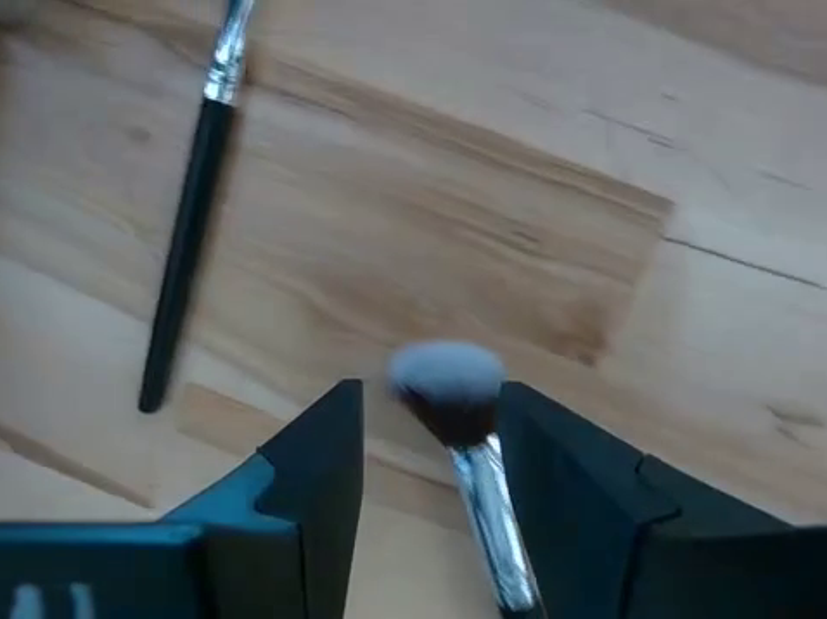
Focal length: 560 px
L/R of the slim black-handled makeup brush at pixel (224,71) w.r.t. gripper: Left.
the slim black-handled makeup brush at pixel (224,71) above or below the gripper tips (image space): Above.
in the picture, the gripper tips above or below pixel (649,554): Above.
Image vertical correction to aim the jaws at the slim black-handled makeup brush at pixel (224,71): Up.
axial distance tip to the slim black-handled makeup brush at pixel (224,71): 1.5 inches.
